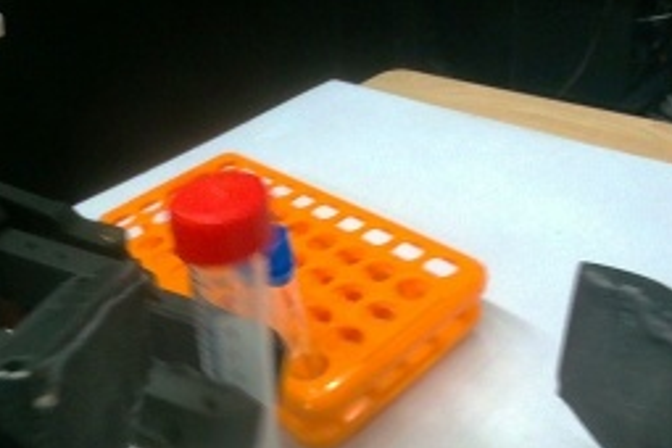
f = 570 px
| width across the red cap | 0.018 m. |
| the orange rack-the red cap closer to camera | The red cap. |
